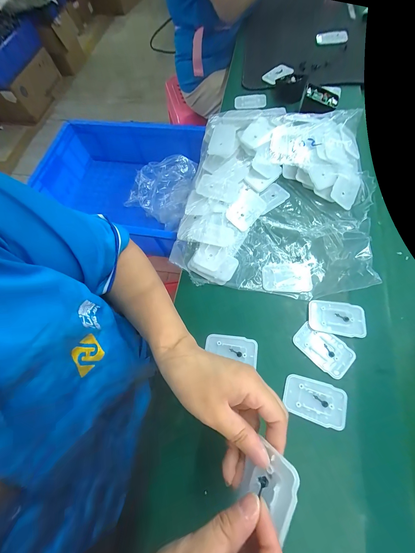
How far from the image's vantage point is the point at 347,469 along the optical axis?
248 mm

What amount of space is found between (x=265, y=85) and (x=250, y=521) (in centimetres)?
70.4

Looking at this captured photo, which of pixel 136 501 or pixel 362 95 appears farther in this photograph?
pixel 362 95

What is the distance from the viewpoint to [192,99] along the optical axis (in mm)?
780

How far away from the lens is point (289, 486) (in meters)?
0.158

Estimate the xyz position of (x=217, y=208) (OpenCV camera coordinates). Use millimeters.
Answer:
(17, -112, 359)

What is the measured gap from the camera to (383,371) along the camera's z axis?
274 millimetres

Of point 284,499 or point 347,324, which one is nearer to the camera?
point 284,499

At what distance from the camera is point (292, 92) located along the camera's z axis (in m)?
0.468

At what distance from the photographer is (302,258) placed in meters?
0.333

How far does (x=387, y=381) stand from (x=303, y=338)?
10.8 centimetres

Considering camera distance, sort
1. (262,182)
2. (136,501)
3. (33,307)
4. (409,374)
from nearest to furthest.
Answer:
(33,307), (136,501), (409,374), (262,182)

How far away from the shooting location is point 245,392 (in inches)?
6.98

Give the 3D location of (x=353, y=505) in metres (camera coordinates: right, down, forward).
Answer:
(0.156, 0.246, 0.234)

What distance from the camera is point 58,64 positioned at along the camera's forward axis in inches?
69.46

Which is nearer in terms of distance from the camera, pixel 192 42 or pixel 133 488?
pixel 133 488

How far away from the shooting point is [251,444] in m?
0.174

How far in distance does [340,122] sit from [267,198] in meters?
0.185

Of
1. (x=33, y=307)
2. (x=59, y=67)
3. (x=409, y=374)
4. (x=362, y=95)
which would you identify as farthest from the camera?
(x=59, y=67)

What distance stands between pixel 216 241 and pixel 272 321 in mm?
145

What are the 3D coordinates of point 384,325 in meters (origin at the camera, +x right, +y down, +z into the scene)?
(0.235, 0.066, 0.290)

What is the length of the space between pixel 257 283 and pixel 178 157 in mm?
532

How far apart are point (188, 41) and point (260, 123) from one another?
0.514 metres
